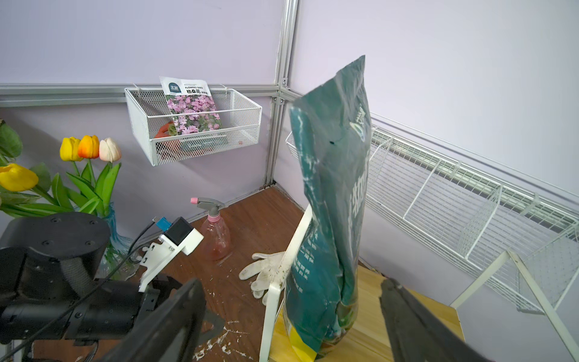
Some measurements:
Query: From the tips of the fingers, how far is it to the green fertilizer bag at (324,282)?
Result: 0.083m
